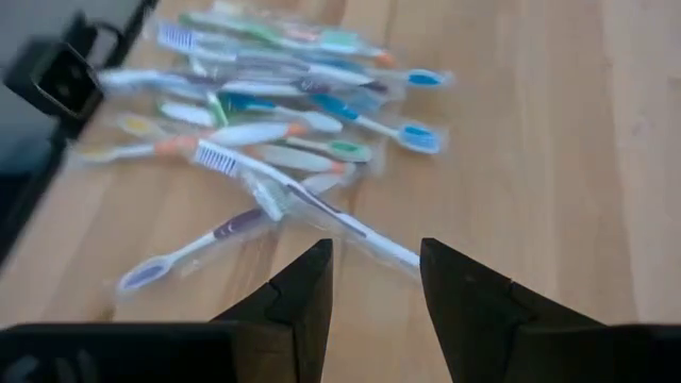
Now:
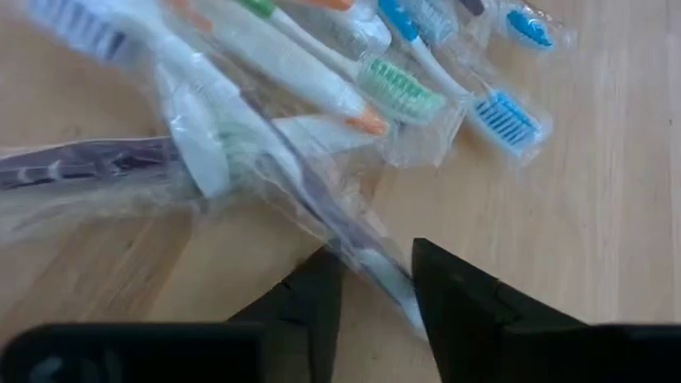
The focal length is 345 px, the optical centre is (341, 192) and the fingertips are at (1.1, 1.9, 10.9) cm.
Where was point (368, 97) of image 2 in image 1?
[336, 158]
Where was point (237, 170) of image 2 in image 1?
[283, 208]
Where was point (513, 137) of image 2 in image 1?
[427, 144]
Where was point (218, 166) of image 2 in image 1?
[279, 211]
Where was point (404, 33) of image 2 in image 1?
[350, 117]
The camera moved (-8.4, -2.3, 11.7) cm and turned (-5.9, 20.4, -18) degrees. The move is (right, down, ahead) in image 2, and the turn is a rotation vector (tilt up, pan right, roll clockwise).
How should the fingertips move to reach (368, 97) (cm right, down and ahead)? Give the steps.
In image 1: (336, 158)
Lens distortion: small
Without the rotation = (336, 158) rotated by (5.9, -20.4, 18) degrees = (226, 98)
Parallax in x = 226 - 368 = -142 px
Pixels from centre = 226 - 341 = -115 px
Depth = (focal length * move right - pixels from centre * move ahead) / parallax = (345 * (-8.4) - (-115) * 11.7) / (-142) = (-2898 - (-1345.5)) / (-142) = -1552.5 / (-142) = 10.9 cm
Right of the camera = (x - centre x) * depth / focal length = (368 - 341) * 10.9 / 345 = 0.9 cm
Down from the camera = (y - centre y) * depth / focal length = (97 - 192) * 10.9 / 345 = -3.0 cm
Offset = (right, down, depth) - fingertips = (0.9, -3.0, 10.9) - (1.1, 1.9, 10.9) = (-0.2, -4.9, 0.0) cm
Between the fingers? no
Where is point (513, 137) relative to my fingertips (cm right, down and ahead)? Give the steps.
In image 1: (427, 144)
Lens distortion: small
Without the rotation = (427, 144) rotated by (5.9, -20.4, 18) degrees = (321, 119)
Parallax in x = 321 - 513 = -192 px
Pixels from centre = 321 - 341 = -20 px
Depth = (focal length * move right - pixels from centre * move ahead) / parallax = (345 * (-8.4) - (-20) * 11.7) / (-192) = (-2898 - (-234)) / (-192) = -2664 / (-192) = 13.9 cm
Right of the camera = (x - centre x) * depth / focal length = (513 - 341) * 13.9 / 345 = 6.9 cm
Down from the camera = (y - centre y) * depth / focal length = (137 - 192) * 13.9 / 345 = -2.2 cm
Offset = (right, down, depth) - fingertips = (6.9, -2.2, 13.9) - (1.1, 1.9, 10.9) = (5.8, -4.1, 3.0) cm
Between the fingers? no
